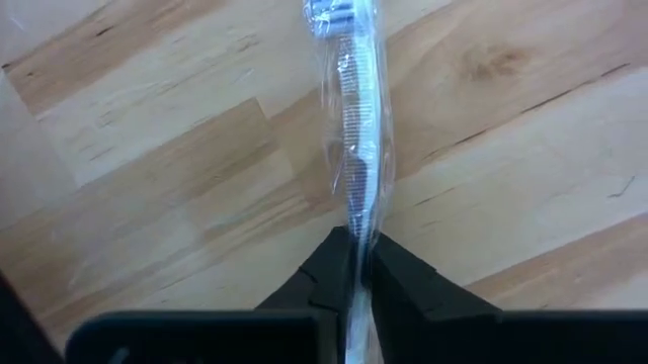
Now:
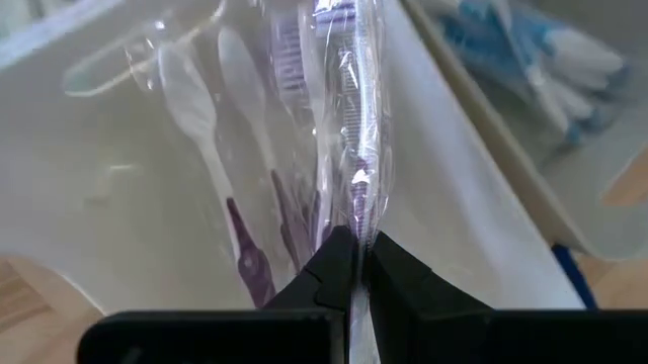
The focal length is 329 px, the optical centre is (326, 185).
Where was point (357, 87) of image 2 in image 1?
moved
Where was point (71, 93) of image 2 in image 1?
out of view
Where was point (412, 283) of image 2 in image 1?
on the gripper
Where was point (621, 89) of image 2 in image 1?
out of view
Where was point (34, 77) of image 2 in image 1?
out of view
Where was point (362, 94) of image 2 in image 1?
moved
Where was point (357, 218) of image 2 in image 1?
moved
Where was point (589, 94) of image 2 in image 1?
out of view
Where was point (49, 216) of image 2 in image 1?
out of view
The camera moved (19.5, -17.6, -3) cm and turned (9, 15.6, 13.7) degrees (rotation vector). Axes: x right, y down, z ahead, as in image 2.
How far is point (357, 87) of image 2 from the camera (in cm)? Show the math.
Match in image 1: it moved, so can't triangulate
Estimated depth ≈ 10.7 cm
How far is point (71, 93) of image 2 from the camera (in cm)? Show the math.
Match in image 1: out of view, so can't triangulate
Estimated depth ≈ 13.1 cm
